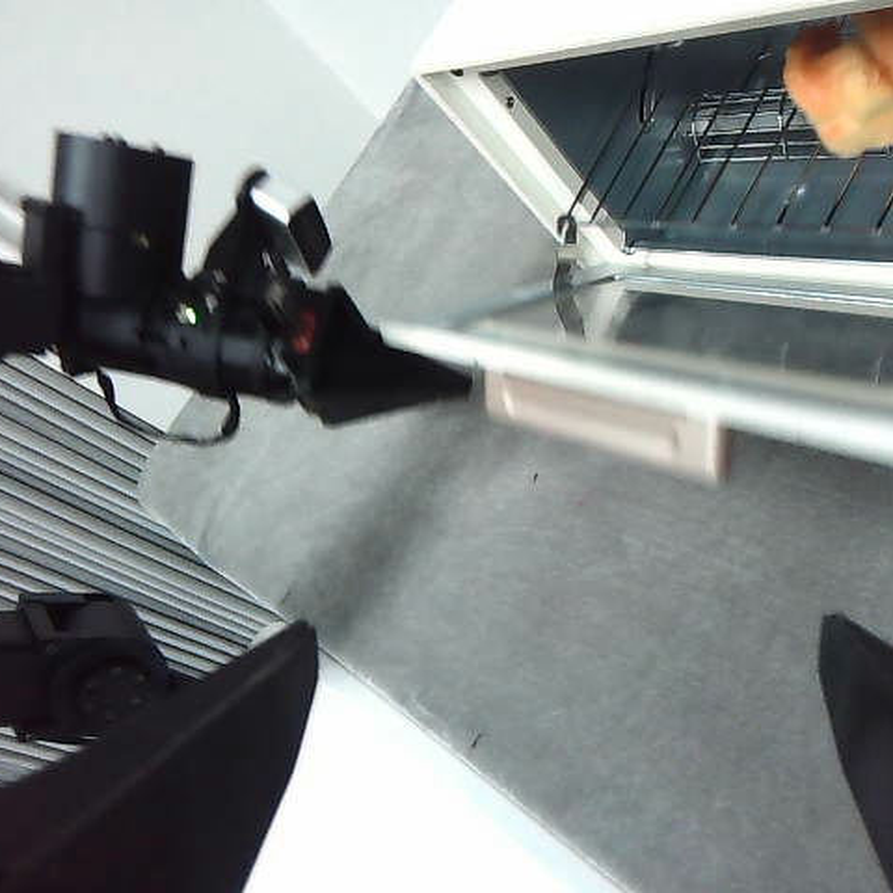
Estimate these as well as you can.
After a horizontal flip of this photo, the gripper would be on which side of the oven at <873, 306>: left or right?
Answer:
right
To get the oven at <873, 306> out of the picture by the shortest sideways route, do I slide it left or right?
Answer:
right
